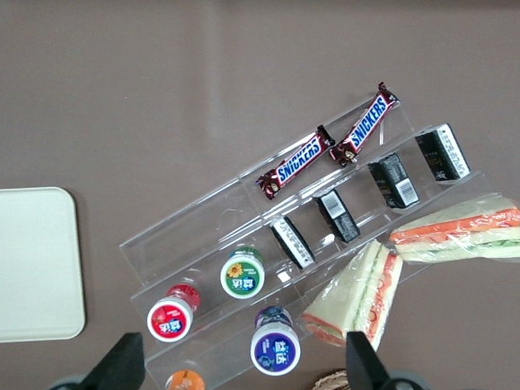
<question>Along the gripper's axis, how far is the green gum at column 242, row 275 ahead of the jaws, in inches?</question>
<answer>10.9 in</answer>
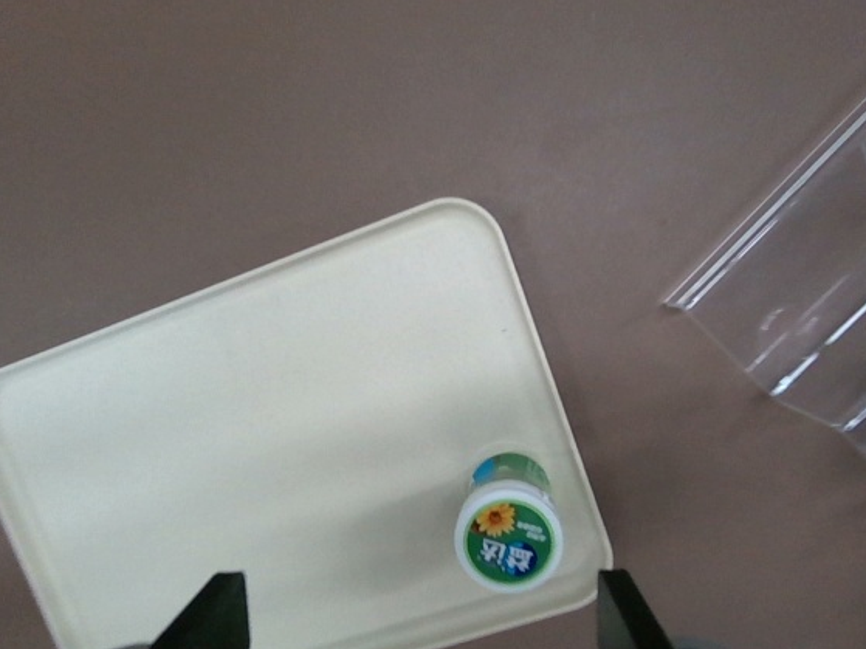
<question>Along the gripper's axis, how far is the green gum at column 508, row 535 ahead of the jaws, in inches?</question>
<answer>5.5 in</answer>
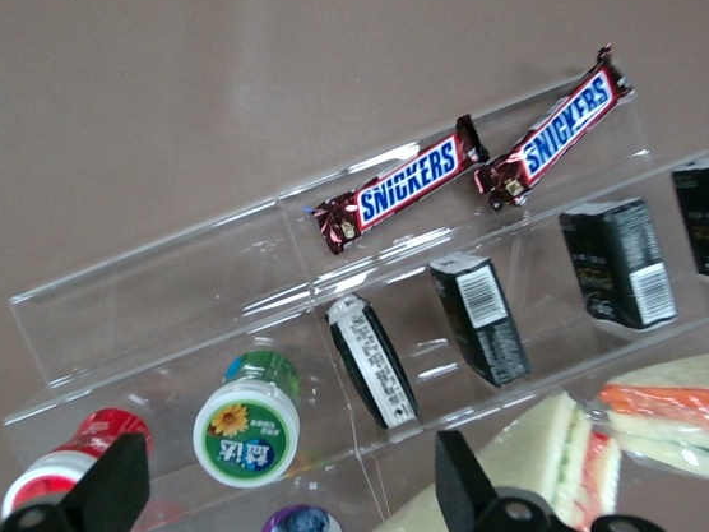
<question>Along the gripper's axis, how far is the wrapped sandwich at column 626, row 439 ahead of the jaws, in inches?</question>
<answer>4.2 in</answer>
